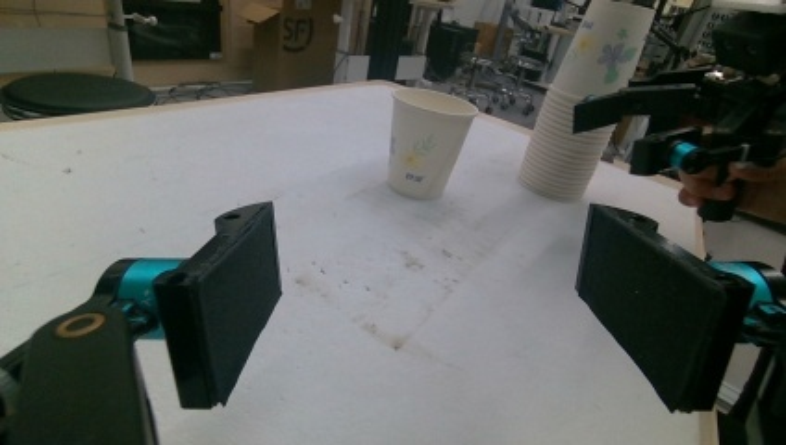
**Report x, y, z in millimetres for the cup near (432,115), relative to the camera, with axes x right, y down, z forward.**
(30, -82, 310)

